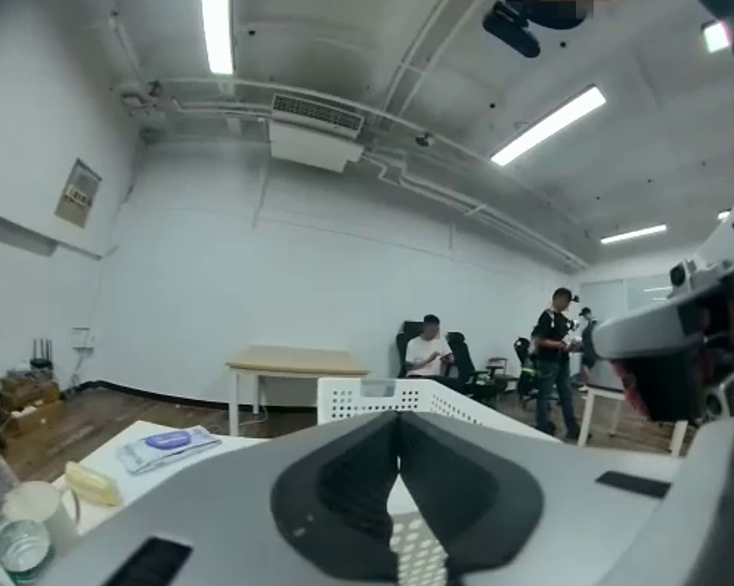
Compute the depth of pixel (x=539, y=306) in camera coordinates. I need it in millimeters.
3743 mm.
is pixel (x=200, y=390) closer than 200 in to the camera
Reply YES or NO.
YES.
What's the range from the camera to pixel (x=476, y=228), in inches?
134.0 in.
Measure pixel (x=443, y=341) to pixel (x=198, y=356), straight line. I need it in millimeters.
2804 mm.
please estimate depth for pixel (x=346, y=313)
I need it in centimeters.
262.8 cm.
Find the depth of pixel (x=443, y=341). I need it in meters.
2.577 m.
